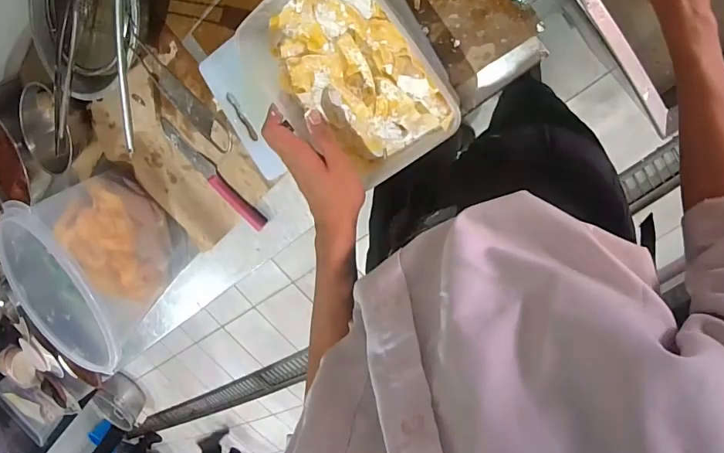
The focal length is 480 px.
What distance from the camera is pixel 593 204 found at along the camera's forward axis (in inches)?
17.97

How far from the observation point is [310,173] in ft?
1.697

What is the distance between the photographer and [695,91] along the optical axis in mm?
321

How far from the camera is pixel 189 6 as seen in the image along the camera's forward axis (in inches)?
22.61

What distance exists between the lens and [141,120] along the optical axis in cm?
67.9

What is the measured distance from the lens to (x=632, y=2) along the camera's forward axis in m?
0.469

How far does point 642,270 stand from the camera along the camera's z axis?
339 millimetres

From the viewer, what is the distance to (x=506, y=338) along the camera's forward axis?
0.254 m

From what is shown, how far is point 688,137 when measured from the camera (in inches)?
13.46

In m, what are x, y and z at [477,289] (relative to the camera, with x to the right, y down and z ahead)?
(0.072, 0.041, 0.292)

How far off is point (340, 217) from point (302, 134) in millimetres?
109

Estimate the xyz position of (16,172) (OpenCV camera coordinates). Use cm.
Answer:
(-71.5, -7.4, 77.8)

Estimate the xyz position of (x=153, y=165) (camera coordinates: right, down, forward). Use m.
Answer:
(-0.336, -0.086, 0.703)

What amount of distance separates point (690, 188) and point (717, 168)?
34 mm
